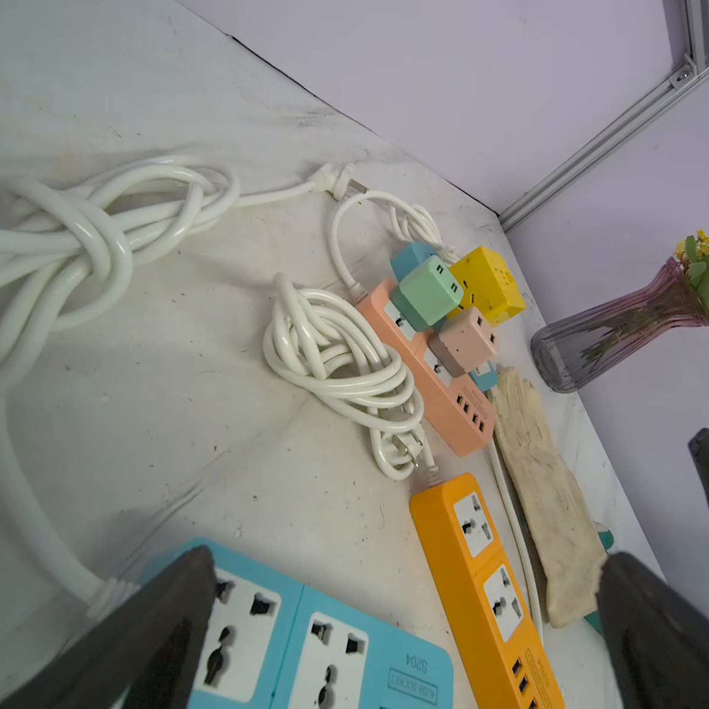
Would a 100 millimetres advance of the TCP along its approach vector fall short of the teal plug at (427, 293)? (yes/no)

yes

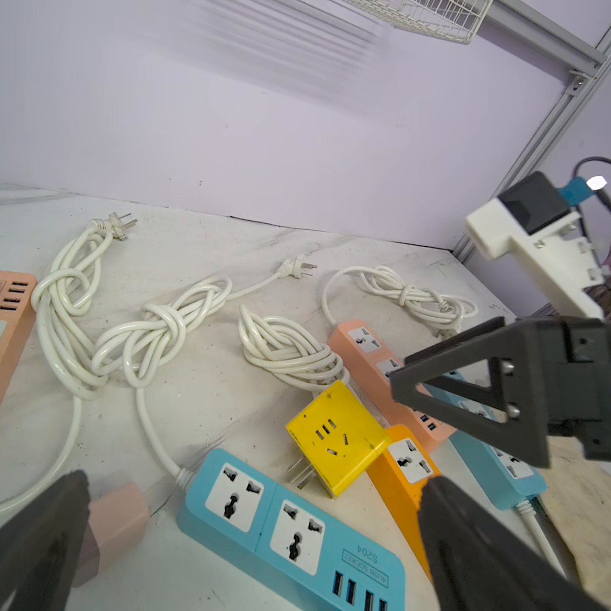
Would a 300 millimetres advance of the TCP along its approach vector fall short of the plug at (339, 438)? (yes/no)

no

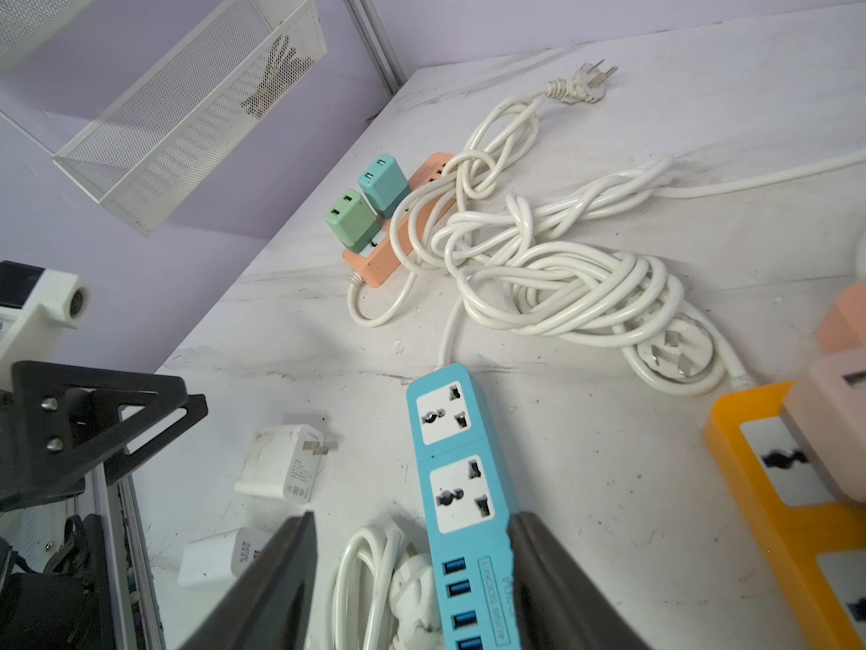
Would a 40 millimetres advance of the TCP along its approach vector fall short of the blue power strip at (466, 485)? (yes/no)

yes

